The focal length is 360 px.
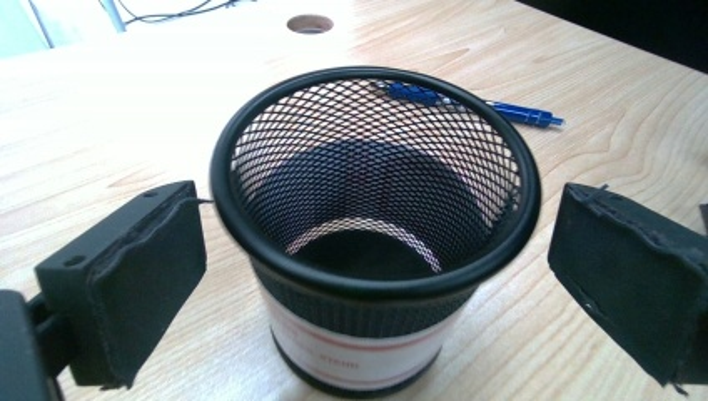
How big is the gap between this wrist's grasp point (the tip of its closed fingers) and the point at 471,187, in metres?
0.044

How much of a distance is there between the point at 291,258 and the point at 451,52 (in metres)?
0.329

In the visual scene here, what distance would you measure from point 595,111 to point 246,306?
0.302 meters

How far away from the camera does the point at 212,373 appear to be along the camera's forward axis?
6.02 inches

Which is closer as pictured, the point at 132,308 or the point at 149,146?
the point at 132,308

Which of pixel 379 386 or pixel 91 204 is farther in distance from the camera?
pixel 91 204

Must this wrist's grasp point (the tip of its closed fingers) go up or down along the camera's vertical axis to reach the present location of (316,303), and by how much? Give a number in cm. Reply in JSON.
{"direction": "down", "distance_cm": 2.9}

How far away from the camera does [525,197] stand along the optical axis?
0.091m

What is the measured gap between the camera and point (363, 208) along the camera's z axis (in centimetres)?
17.6

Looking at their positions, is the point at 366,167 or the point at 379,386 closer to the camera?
the point at 379,386

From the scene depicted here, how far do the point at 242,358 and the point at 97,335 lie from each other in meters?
0.107

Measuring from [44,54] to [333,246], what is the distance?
340 millimetres

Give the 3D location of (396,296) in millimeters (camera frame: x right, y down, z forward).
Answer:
(9, 20, 75)

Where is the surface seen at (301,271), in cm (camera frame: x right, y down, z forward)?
(-1.1, 1.5, 7.7)

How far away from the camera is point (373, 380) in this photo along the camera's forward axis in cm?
12.8

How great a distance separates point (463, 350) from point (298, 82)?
13.3cm

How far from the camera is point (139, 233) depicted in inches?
2.82

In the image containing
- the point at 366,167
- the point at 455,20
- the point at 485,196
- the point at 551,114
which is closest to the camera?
the point at 485,196

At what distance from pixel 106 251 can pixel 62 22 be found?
220.6 cm

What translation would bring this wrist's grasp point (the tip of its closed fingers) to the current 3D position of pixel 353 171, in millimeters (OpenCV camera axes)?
(-5, -8, 51)

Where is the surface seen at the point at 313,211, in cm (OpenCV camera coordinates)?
(-1.9, 0.5, 16.8)

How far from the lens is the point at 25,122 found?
0.848 feet

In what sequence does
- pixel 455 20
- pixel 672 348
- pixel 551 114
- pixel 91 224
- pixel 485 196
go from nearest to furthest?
pixel 672 348 → pixel 485 196 → pixel 91 224 → pixel 551 114 → pixel 455 20

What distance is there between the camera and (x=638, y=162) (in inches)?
9.94

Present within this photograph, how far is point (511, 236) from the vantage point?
0.085 m

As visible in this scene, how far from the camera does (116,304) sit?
63 millimetres

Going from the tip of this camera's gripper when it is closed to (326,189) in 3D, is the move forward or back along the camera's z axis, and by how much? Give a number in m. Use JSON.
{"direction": "forward", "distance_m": 0.055}
